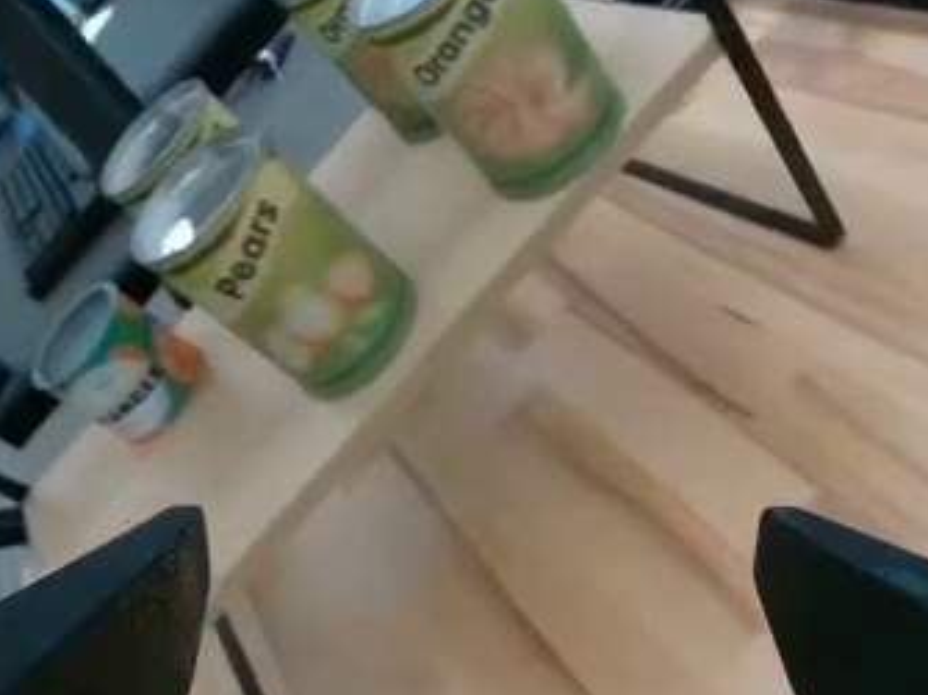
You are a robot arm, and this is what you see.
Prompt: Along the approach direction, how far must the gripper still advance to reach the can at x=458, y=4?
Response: 24.1 centimetres

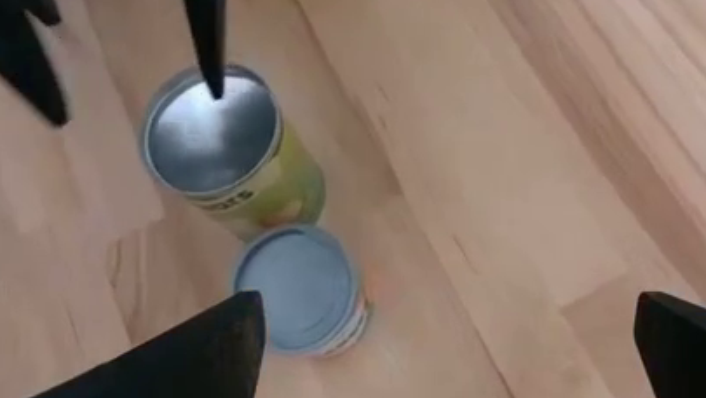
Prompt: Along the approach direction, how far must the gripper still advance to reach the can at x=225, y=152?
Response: 15.7 centimetres

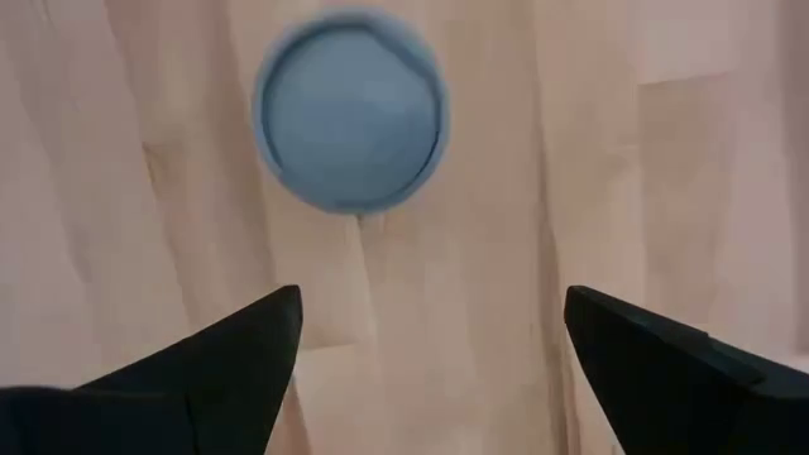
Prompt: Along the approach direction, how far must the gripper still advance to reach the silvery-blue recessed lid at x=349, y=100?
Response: 4.0 centimetres

